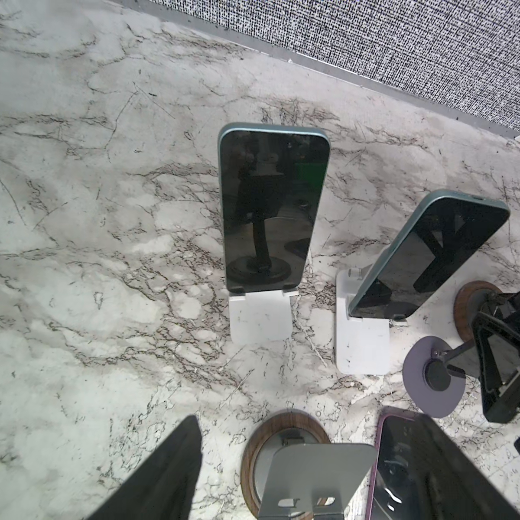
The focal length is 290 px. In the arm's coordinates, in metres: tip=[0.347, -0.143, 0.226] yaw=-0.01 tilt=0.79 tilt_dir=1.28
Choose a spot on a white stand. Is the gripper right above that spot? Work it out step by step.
White stand: at (259, 311)
Where the gripper would land: (244, 377)
Gap right in the picture ~ 0.012 m
Gap up in the picture ~ 0.063 m
Picture right, in the arm's axes = (cos(yaw), sin(yaw)) = (cos(-0.01), sin(-0.01)) = (1.000, -0.010)
Picture up, in the arm's axes = (-sin(yaw), cos(yaw)) = (0.010, 1.000)
Move = gap right * picture right + gap up * picture up = 0.012 * (1.000, -0.010) + 0.063 * (0.010, 1.000) = (0.013, 0.063) m
Goal = tip + move = (0.347, -0.143) + (0.013, 0.063) = (0.360, -0.080) m
Distance to move = sqrt(0.013**2 + 0.063**2) = 0.064 m
Lined up (within 0.02 m)? 0.064 >= 0.02, so no
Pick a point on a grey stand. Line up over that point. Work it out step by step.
Grey stand: at (317, 473)
Where the gripper would land: (244, 377)
Gap right in the picture ~ 0.040 m
Gap up in the picture ~ -0.049 m
Picture right, in the arm's axes = (cos(yaw), sin(yaw)) = (cos(-0.01), sin(-0.01)) = (1.000, -0.010)
Picture up, in the arm's axes = (-sin(yaw), cos(yaw)) = (0.010, 1.000)
Move = gap right * picture right + gap up * picture up = 0.040 * (1.000, -0.010) + (-0.049) * (0.010, 1.000) = (0.040, -0.049) m
Goal = tip + move = (0.347, -0.143) + (0.040, -0.049) = (0.387, -0.192) m
Distance to move = sqrt(0.040**2 + (-0.049)**2) = 0.063 m
Lined up already (within 0.02 m)? 0.063 >= 0.02, so no
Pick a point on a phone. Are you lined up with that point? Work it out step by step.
Phone: at (453, 221)
Where the gripper would land: (244, 377)
Gap right in the picture ~ 0.123 m
Gap up in the picture ~ 0.105 m
Picture right, in the arm's axes = (cos(yaw), sin(yaw)) = (cos(-0.01), sin(-0.01)) = (1.000, -0.010)
Picture up, in the arm's axes = (-sin(yaw), cos(yaw)) = (0.010, 1.000)
Move = gap right * picture right + gap up * picture up = 0.123 * (1.000, -0.010) + 0.105 * (0.010, 1.000) = (0.124, 0.104) m
Goal = tip + move = (0.347, -0.143) + (0.124, 0.104) = (0.471, -0.039) m
Distance to move = sqrt(0.124**2 + 0.104**2) = 0.162 m
Lined up (within 0.02 m)? 0.162 >= 0.02, so no
